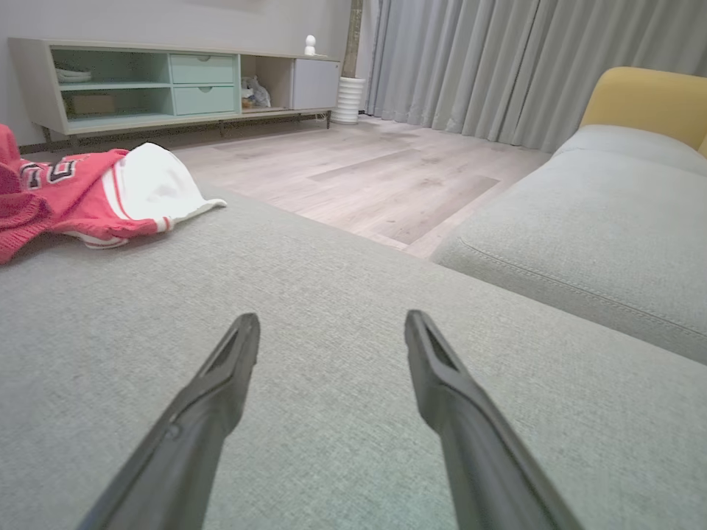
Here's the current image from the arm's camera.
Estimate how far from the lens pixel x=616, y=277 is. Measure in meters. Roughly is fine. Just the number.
0.46
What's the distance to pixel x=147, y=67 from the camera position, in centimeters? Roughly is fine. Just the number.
188
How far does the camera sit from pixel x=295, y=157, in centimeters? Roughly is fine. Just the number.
214
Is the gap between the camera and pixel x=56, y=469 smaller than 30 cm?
yes
